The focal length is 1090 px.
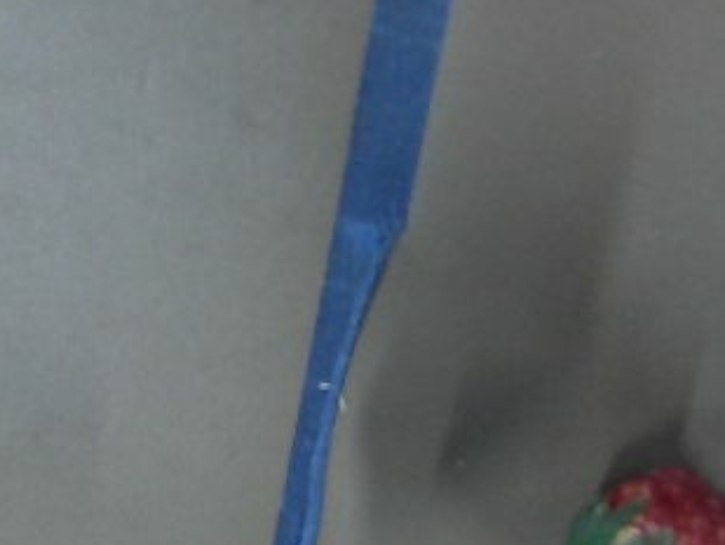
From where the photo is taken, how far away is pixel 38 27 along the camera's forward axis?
0.487 feet

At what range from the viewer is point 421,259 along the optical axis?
15.6cm

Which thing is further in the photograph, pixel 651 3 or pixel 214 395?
pixel 214 395

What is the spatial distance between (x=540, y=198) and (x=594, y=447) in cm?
4.1

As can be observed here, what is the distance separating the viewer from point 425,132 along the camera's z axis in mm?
149

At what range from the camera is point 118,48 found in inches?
5.84

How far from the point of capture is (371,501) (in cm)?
17.1

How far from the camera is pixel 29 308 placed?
164 millimetres

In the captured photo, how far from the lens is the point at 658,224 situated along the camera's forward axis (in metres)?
0.151

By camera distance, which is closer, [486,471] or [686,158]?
[686,158]

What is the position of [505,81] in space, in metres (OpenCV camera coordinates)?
(0.019, -0.026, 0.145)

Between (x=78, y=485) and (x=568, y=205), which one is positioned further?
(x=78, y=485)

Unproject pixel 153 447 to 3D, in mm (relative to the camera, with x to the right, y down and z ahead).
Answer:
(-31, 26, 171)

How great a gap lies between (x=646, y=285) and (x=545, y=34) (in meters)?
0.039

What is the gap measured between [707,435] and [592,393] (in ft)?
0.063

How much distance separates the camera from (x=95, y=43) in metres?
0.148

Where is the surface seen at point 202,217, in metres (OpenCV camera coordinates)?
(-0.022, -0.008, 0.156)

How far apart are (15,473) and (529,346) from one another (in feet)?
0.266

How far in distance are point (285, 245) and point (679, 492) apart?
2.61 inches

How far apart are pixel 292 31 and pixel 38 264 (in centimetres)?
5.0

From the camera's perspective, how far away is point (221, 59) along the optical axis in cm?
14.8
